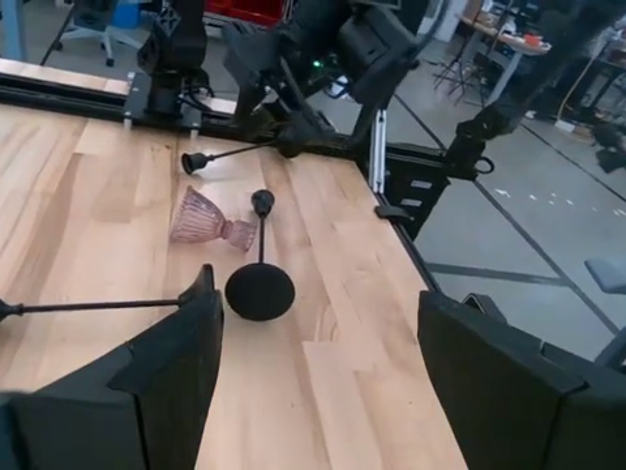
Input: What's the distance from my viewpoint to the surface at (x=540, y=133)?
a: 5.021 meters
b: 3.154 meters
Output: a
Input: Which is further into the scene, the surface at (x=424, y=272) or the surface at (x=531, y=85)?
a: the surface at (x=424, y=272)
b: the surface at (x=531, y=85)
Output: b
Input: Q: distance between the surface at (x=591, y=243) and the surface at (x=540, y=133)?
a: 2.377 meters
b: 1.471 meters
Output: a
